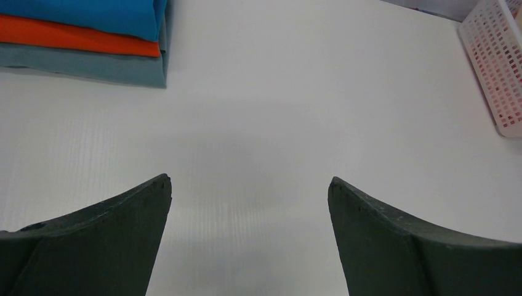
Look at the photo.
Relative to the gripper, how far over to the left or right is the cloth located at 24,31? In inches, please. Just the number. Positive means left.
8.8

Distance from the jaw tips to the cloth located at 24,31 along the approach axis? In inches, please. Just the number.
6.6

